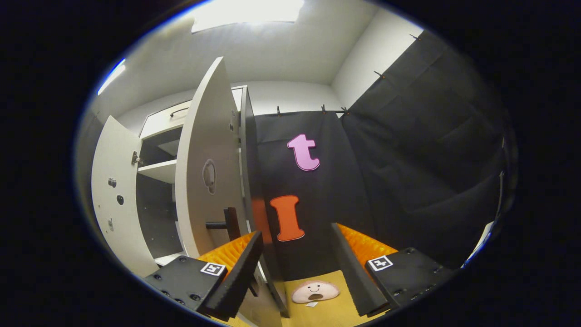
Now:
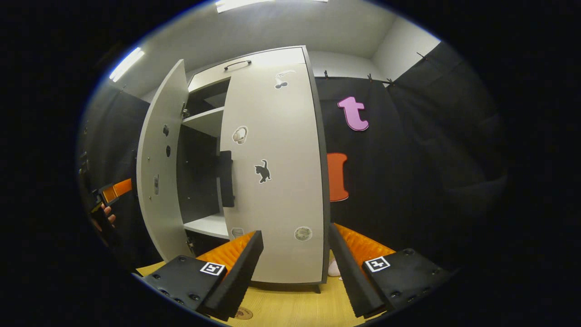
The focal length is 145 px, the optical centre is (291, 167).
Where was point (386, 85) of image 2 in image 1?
[339, 115]
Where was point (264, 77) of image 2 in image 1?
hidden
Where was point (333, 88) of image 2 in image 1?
[284, 127]
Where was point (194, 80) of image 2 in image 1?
[148, 125]
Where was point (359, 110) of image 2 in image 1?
[310, 148]
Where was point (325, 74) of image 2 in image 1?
[277, 111]
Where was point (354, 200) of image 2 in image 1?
[309, 238]
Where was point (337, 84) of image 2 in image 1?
[289, 121]
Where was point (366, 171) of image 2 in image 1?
[321, 210]
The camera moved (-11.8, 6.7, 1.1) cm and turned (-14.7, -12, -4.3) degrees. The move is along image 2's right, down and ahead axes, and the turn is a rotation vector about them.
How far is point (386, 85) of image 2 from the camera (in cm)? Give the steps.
Same point in image 1: (339, 115)
Lens distortion: too large to triangulate
Estimated depth ≈ 82.2 cm
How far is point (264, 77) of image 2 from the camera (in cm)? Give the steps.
Same point in image 1: hidden, so can't triangulate
Estimated depth ≈ 36.7 cm
